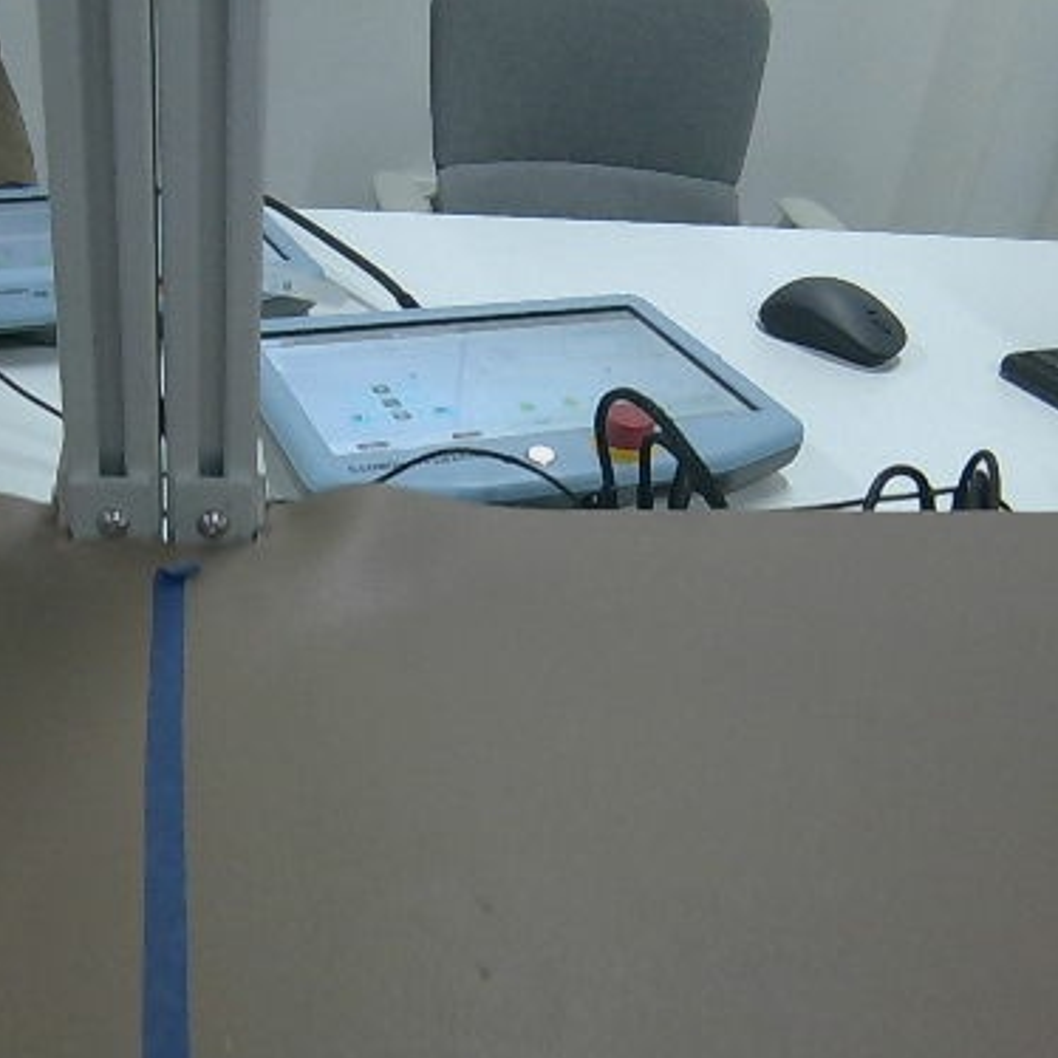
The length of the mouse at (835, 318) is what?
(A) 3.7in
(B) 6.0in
A
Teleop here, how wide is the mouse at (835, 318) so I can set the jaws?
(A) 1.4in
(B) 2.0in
B
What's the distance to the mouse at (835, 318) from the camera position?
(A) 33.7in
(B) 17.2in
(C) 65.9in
A
